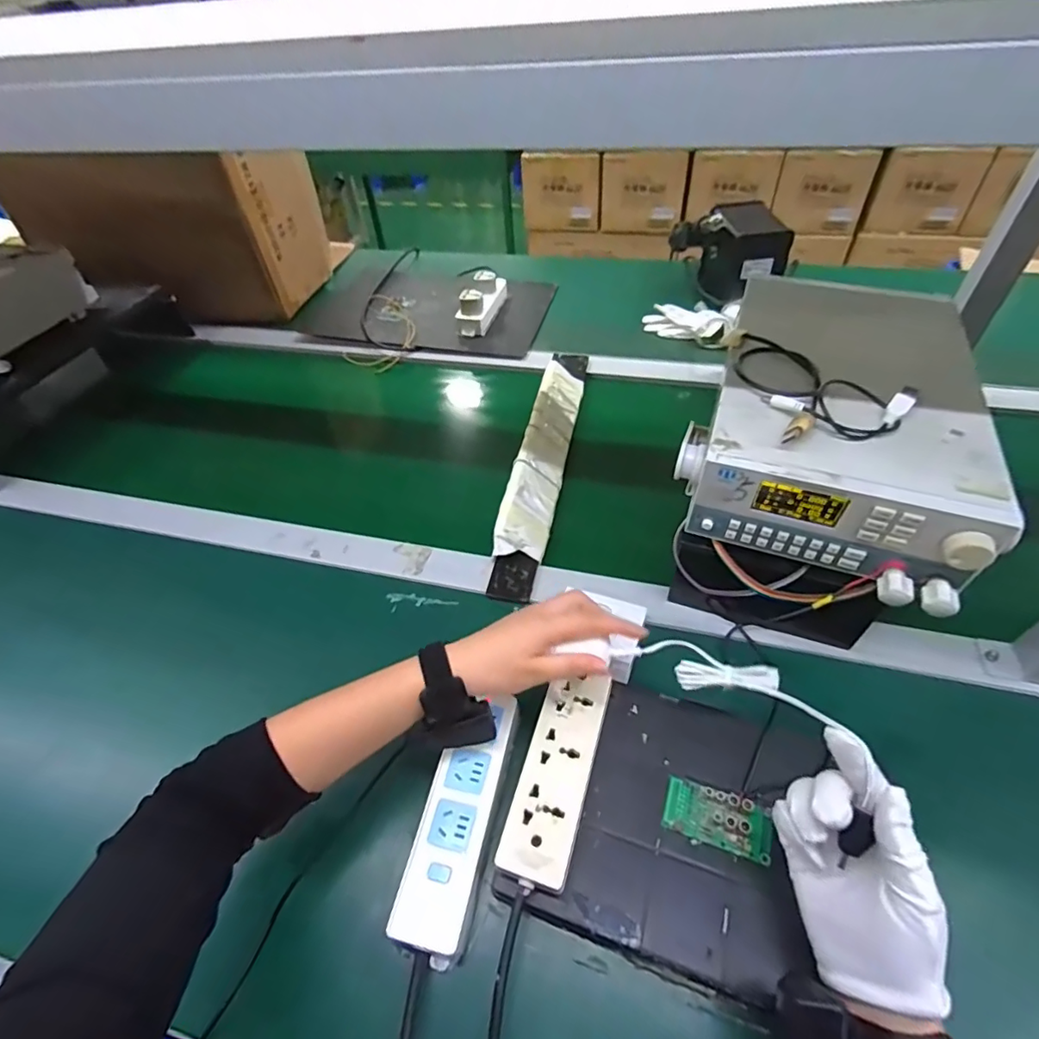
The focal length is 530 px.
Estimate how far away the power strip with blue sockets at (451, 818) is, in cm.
43.6
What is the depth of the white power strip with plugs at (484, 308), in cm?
100.4
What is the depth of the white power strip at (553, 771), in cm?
43.8
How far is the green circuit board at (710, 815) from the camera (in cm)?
41.6
